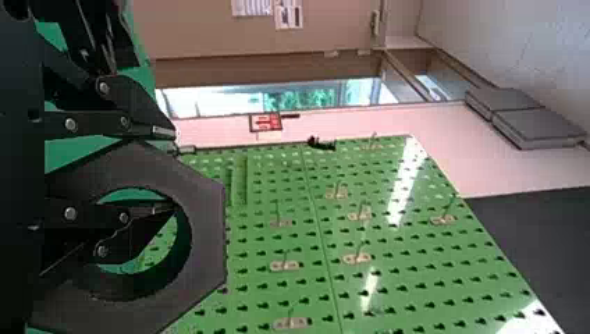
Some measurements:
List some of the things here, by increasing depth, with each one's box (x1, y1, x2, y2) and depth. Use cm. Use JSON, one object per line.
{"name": "green perforated board", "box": [166, 136, 562, 334], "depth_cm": 87.7}
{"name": "small black object", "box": [308, 136, 337, 152], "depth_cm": 106.7}
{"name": "gray cushion", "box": [495, 109, 586, 141], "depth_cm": 139.0}
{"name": "gray cushion", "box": [469, 88, 543, 111], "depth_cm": 161.4}
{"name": "red sign", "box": [249, 113, 282, 132], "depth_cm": 162.4}

